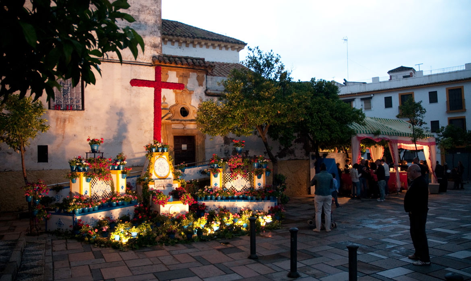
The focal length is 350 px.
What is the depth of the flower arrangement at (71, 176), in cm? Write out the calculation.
Edge pixels: (65, 176), (79, 176)
Actual span ≈ 35.9 cm
Span in pixels = 79 − 65 = 14 px
Depth = focal length × actual span ÷ span in pixels = 350 × 35.9 ÷ 14 = 897.5 cm
